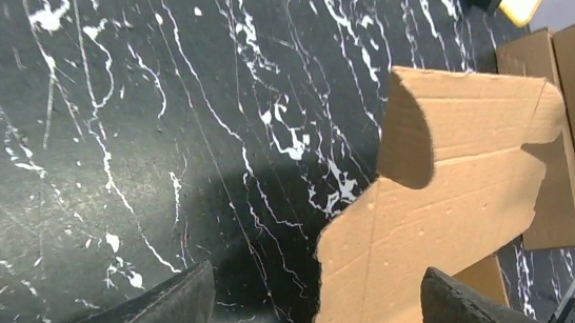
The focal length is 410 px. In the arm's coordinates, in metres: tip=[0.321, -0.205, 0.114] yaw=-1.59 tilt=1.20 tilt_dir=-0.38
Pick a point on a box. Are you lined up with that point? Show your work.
Box: pixel (560, 225)
Spot straight below the gripper: (189, 284)
Gap right in the image ≈ 0.425 m
Gap up in the image ≈ 0.082 m
Image right, in the arm's axes = (cos(yaw), sin(yaw)) = (cos(-1.59), sin(-1.59)) = (-0.019, -1.000)
Image up, in the arm's axes = (-sin(yaw), cos(yaw)) = (1.000, -0.019)
Move = gap right × image right + gap up × image up = 0.425 × (-0.019, -1.000) + 0.082 × (1.000, -0.019) = (0.074, -0.427) m
Goal = tip + move = (0.321, -0.205) + (0.074, -0.427) = (0.395, -0.632) m
Length of the move = √(0.074² + (-0.427)²) = 0.433 m
Lined up (within 0.02 m)? 0.433 ≥ 0.02, so no
